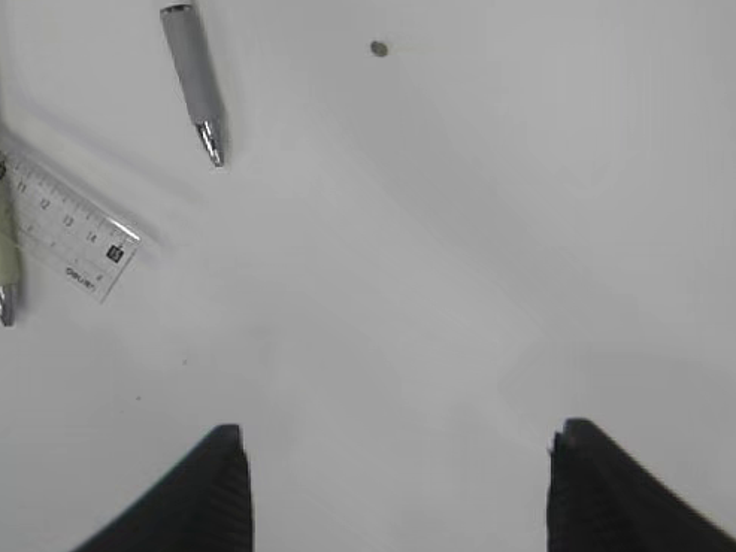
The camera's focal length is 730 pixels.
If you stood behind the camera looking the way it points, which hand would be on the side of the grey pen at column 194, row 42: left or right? left
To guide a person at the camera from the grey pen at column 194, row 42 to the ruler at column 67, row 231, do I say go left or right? left
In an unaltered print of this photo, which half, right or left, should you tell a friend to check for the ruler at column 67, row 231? left
